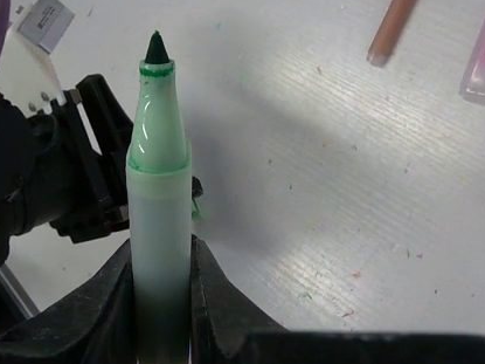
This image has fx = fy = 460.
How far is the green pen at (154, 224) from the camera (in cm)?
10.4
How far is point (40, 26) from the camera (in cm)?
28.0
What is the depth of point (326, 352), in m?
0.033
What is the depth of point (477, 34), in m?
0.276
